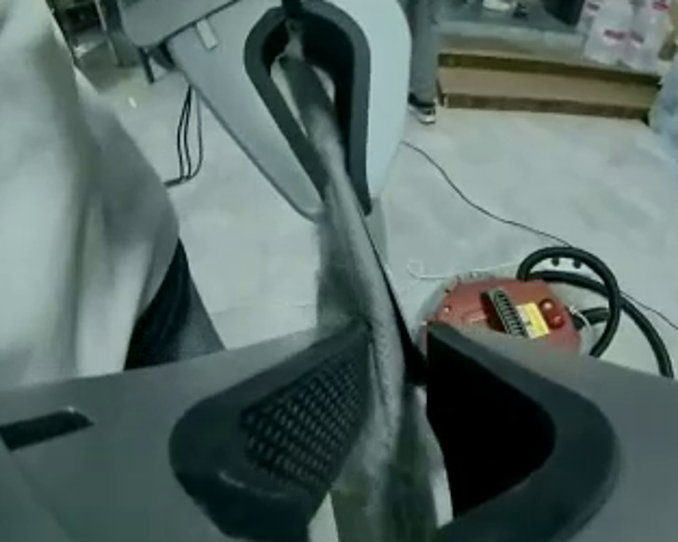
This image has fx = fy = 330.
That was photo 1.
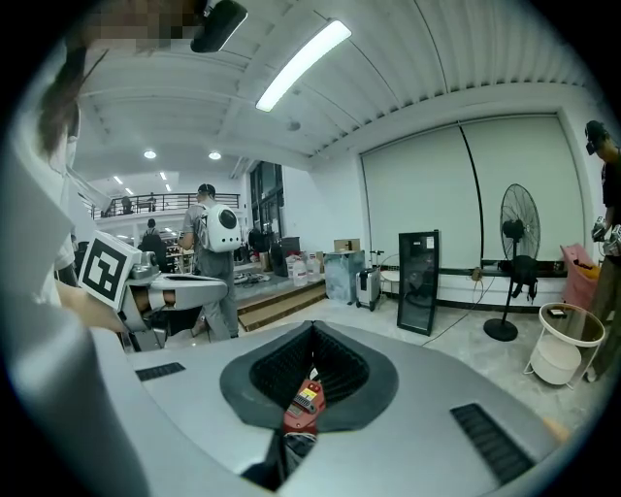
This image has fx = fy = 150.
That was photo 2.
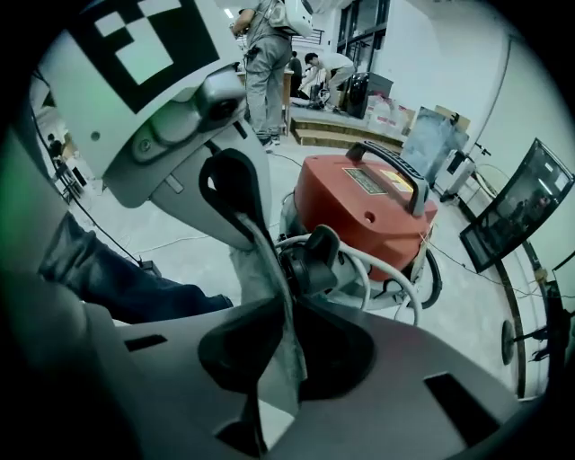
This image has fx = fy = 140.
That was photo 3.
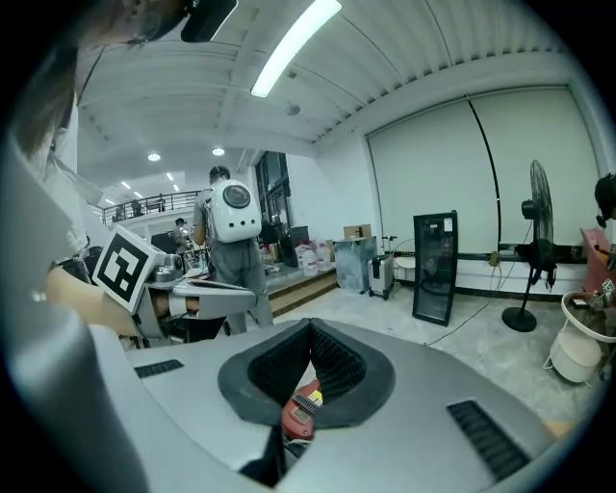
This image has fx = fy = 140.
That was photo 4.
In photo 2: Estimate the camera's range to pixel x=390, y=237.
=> Its depth is about 7.7 feet.
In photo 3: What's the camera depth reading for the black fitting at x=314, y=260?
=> Roughly 0.4 feet from the viewpoint.
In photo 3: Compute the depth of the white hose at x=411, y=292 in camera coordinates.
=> Approximately 0.3 feet.
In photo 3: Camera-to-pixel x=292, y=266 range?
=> Roughly 0.4 feet.
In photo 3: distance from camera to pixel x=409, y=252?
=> About 0.4 feet.
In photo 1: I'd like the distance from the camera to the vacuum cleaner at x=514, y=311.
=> 1.7 feet or so.
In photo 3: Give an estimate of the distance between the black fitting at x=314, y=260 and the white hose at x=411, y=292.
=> Looks like 0.3 feet.
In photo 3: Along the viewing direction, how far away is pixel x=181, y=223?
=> Depth: 2.1 feet.
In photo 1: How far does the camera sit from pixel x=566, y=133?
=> 4.6 feet or so.
